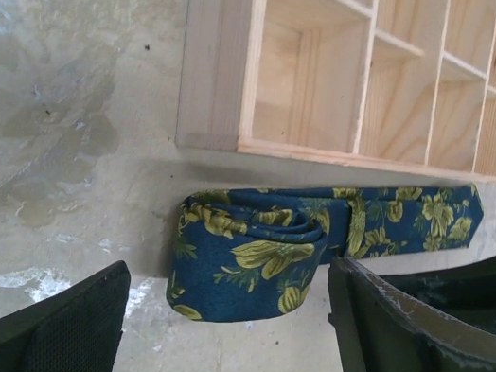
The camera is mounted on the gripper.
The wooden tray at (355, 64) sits thirteen centimetres from the gripper's fingertips.
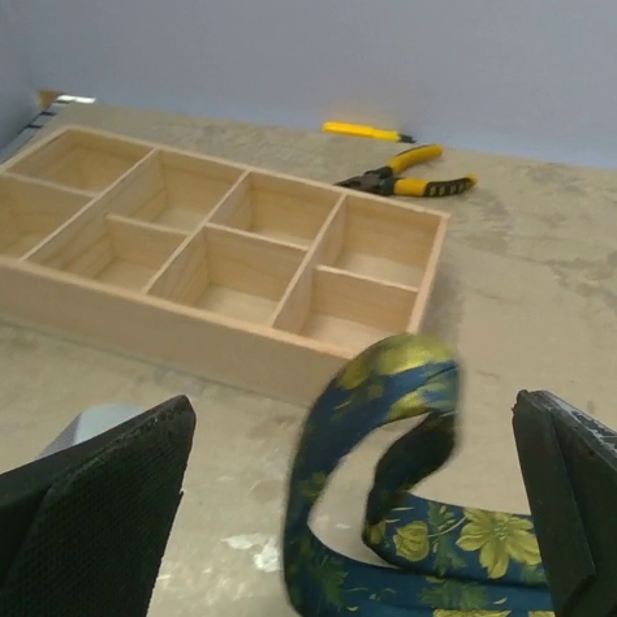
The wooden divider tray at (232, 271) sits twenty-six centimetres from the gripper's fingertips.
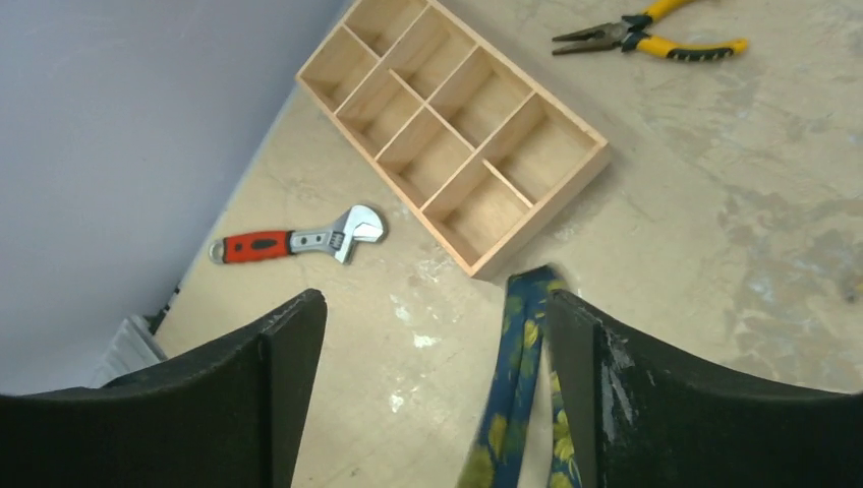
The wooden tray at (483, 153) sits twenty-seven centimetres from the gripper's fingertips.
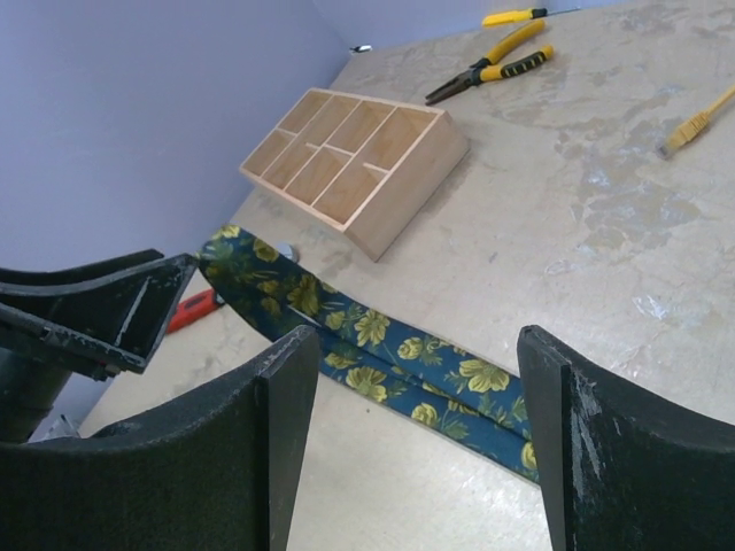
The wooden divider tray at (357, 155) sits forty-two centimetres from the gripper's fingertips.
